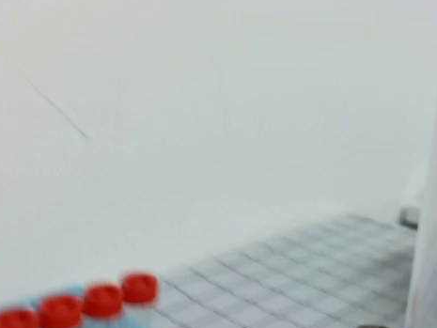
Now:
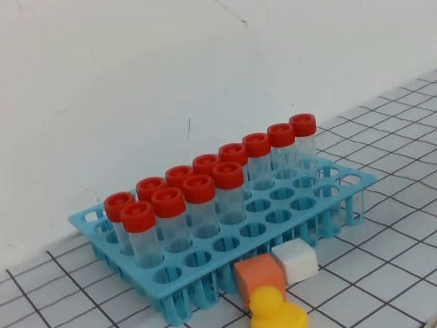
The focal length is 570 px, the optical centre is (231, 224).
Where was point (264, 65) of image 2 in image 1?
[105, 193]
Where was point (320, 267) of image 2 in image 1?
out of view
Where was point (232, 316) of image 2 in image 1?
out of view
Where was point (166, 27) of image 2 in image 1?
out of view
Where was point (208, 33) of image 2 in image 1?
[28, 136]
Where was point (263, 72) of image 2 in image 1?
[102, 202]
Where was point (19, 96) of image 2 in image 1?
out of view
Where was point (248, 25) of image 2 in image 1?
[90, 139]
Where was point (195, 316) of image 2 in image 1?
out of view
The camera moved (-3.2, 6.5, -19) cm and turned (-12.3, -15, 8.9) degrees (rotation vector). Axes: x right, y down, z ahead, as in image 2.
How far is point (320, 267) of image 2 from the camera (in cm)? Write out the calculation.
Match in image 1: out of view, so can't triangulate
Estimated depth ≈ 56.4 cm
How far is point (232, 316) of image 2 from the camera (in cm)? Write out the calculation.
Match in image 1: out of view, so can't triangulate
Estimated depth ≈ 51.5 cm
